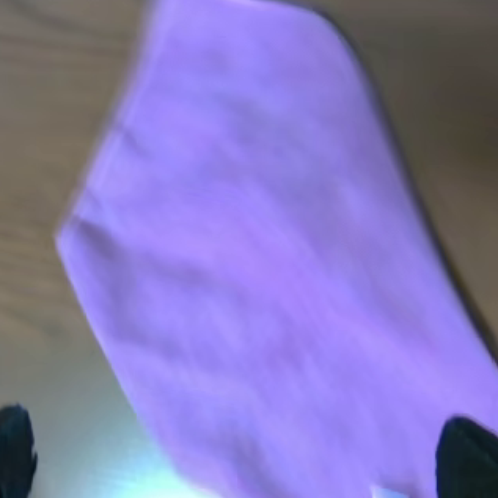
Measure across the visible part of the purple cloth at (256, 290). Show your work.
Physical size ≈ 21.0 cm
Endpoints: (109, 360), (419, 213)
Size in the image = √((419 − 109)² + (360 − 213)²) = 343 px
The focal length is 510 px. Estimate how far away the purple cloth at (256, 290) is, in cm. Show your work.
Depth = focal length × physical size / size in the image = 510 × 21.0 / 343 = 31.2 cm
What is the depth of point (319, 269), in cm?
30.2
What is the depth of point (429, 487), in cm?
27.9
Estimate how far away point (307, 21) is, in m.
0.325
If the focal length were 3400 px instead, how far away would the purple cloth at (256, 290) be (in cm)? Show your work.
Depth = focal length × physical size / size in the image = 3400 × 21.0 / 343 = 208.2 cm
